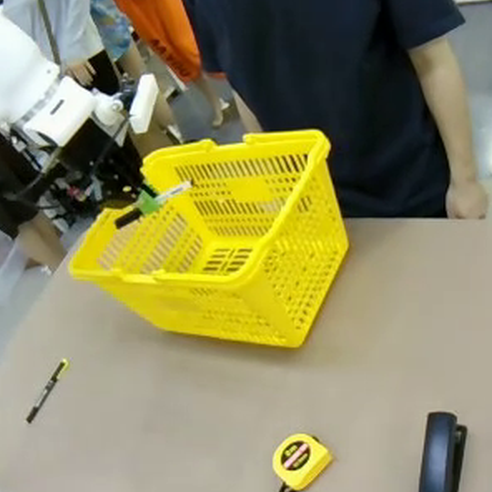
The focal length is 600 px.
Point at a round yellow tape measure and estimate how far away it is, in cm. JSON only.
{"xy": [301, 457], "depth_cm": 67.6}
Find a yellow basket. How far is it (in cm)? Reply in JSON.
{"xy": [216, 288], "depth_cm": 66.0}
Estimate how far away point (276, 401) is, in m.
0.766
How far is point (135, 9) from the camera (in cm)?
266.0
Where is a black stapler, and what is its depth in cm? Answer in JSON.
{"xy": [446, 437], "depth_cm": 58.6}
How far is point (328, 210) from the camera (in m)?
0.777
